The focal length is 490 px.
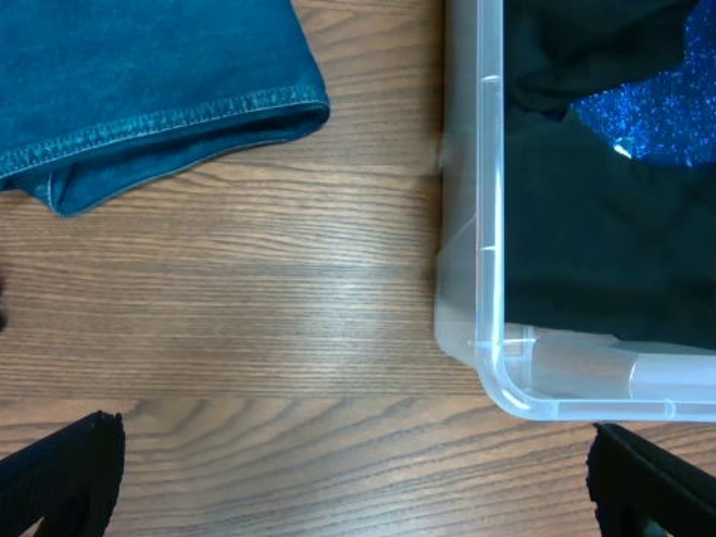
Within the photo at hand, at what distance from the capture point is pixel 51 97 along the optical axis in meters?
0.28

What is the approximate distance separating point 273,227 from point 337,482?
17.8cm

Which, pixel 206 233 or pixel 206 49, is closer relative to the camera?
pixel 206 49

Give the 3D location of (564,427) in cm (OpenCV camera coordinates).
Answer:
(14.9, 11.5, 34.9)

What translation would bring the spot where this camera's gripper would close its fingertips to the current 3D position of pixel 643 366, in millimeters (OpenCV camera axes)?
(151, 17, 157)

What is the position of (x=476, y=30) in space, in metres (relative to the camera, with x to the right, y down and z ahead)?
(0.057, -0.114, 0.231)

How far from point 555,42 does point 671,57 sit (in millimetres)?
84

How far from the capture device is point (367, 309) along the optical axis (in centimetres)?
33.9

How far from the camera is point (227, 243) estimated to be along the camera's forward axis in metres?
0.33

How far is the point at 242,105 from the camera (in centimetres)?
29.6

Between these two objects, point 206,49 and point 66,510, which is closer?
point 66,510

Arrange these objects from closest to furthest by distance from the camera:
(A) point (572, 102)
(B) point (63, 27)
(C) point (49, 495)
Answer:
(C) point (49, 495), (B) point (63, 27), (A) point (572, 102)

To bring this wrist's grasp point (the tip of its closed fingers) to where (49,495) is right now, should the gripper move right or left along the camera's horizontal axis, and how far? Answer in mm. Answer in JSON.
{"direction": "left", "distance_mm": 46}

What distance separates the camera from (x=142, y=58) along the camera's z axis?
284 millimetres

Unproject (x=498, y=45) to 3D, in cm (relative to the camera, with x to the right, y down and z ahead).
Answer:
(6.6, -10.5, 22.7)

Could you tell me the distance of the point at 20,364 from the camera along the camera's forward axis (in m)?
0.30

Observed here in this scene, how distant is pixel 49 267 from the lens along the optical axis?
31.4 cm

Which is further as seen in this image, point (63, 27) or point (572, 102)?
point (572, 102)

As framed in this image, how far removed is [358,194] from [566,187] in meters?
0.14

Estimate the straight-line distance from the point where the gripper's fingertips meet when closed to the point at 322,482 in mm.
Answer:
252

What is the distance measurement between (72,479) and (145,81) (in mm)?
264

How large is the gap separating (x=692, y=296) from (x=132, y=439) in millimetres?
390

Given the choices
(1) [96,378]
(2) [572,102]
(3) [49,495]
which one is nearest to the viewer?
(3) [49,495]

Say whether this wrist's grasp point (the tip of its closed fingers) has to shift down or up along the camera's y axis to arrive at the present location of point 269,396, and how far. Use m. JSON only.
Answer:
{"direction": "down", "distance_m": 0.051}

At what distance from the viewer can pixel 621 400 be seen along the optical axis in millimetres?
218

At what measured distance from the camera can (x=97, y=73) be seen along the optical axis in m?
0.28

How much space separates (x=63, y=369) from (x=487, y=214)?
0.912ft
